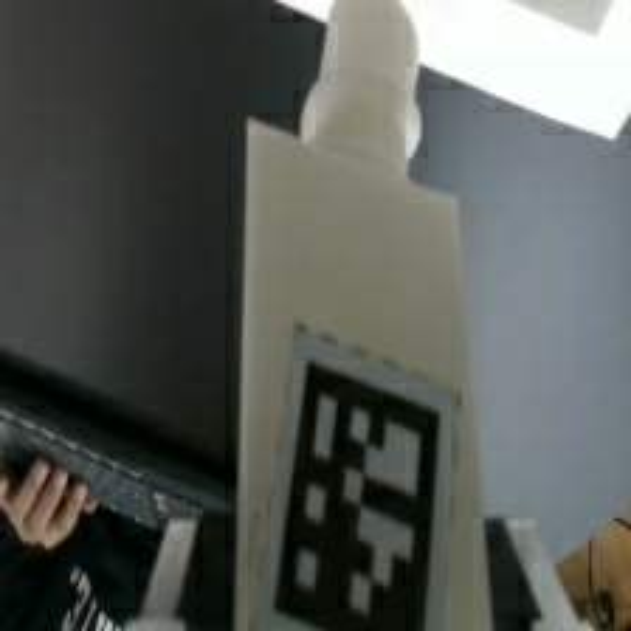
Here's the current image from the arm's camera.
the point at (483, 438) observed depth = 321 millimeters
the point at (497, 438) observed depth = 317 millimeters
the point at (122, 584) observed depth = 771 millimeters
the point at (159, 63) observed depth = 218 millimeters
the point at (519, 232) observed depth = 223 millimeters
